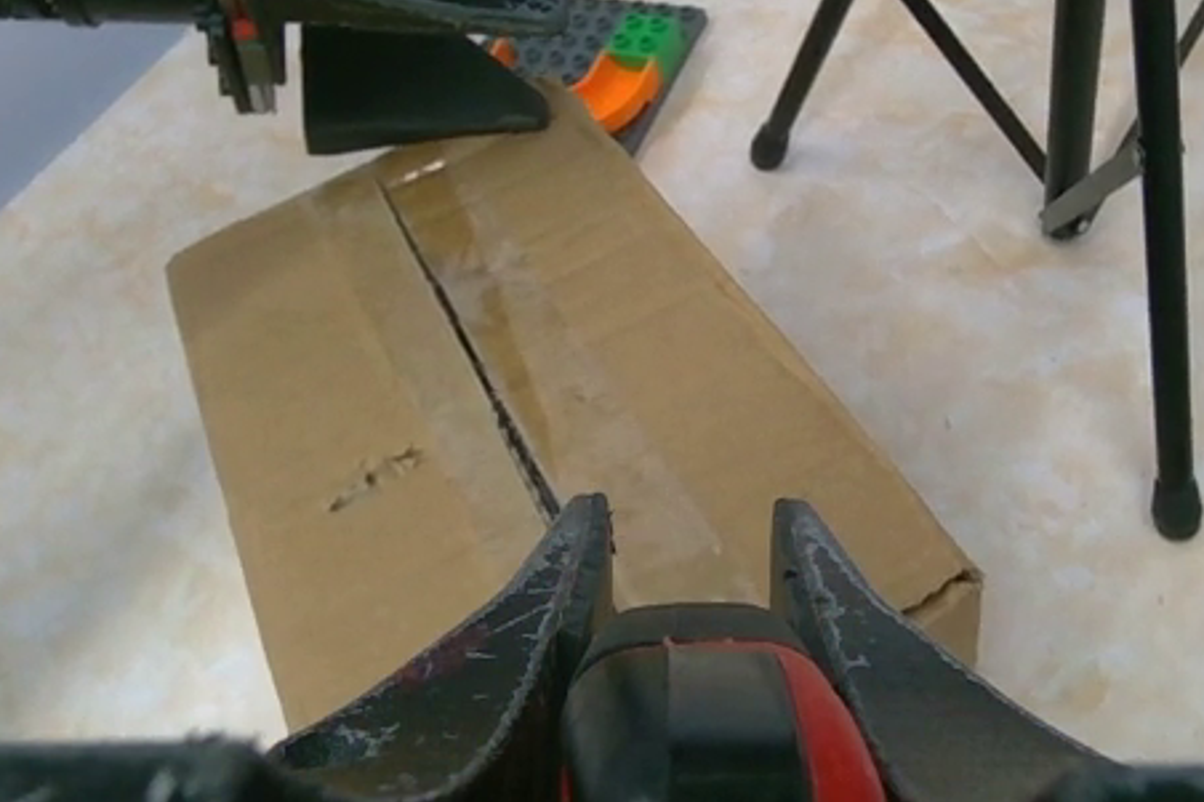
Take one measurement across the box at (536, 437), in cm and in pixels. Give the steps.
Actual size: about 16.5 cm
Opposite edges: (233, 522), (805, 363)
Size in the image = sqrt((805 - 233)^2 + (522 - 363)^2) = 594 px
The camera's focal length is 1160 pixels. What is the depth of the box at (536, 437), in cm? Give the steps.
Distance = focal length * actual size / size in the image = 1160 * 16.5 / 594 = 32.2 cm
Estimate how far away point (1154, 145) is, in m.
0.370
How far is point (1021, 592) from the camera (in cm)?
45.4
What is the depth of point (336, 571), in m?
0.303
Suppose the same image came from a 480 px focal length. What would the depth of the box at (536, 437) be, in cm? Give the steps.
Distance = focal length * actual size / size in the image = 480 * 16.5 / 594 = 13.3 cm
